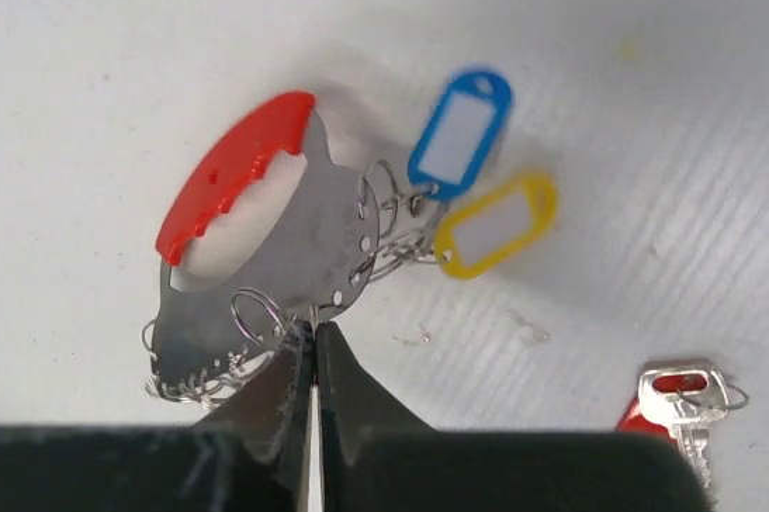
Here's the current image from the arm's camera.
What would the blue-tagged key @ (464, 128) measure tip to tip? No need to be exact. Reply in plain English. Roughly 5 cm.
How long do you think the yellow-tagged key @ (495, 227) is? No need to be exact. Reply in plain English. My estimate is 5 cm.
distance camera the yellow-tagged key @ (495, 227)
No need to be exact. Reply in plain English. Around 19 cm.
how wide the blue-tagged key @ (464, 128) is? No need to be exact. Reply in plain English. Just about 2 cm.
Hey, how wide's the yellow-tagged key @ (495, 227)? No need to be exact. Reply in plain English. Probably around 2 cm.
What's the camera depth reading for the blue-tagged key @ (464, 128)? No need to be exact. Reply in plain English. About 19 cm.
